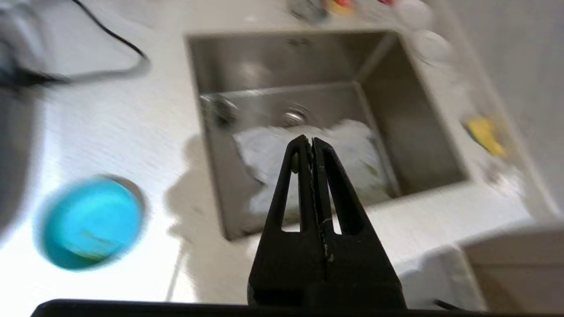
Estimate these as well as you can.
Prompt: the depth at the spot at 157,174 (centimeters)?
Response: 44.5

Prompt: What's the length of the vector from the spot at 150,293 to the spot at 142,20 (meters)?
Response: 0.487

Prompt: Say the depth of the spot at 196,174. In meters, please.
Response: 0.456

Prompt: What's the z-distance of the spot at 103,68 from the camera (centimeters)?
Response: 48.8

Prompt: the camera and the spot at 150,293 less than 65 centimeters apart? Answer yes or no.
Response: yes

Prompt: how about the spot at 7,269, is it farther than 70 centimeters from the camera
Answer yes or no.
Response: no

